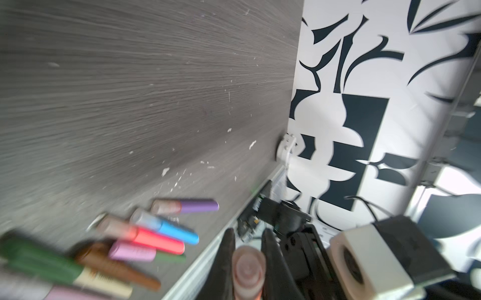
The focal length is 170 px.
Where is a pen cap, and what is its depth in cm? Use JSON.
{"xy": [112, 227], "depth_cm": 16.7}
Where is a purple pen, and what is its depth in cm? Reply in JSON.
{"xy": [164, 206], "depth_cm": 22.1}
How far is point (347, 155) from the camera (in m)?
0.634
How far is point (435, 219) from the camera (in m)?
0.547
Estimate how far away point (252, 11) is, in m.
0.301
